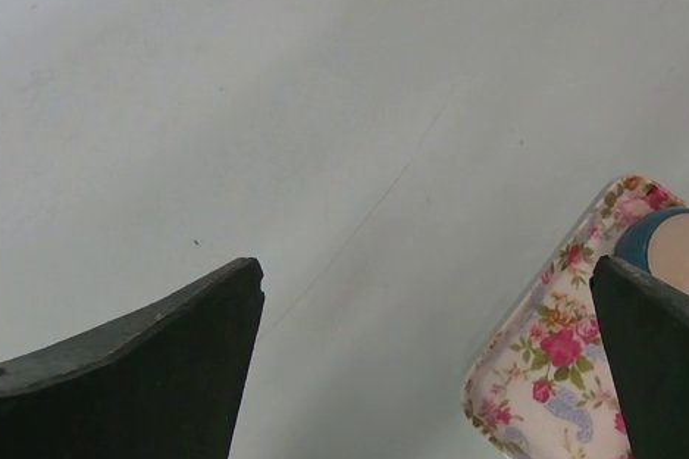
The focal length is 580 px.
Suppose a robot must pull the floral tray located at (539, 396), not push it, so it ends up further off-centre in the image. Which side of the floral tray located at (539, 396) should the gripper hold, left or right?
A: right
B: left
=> A
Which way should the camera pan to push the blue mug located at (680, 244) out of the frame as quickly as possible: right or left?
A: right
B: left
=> B
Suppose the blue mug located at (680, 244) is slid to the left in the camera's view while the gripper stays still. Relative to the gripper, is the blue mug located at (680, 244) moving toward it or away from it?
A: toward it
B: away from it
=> A
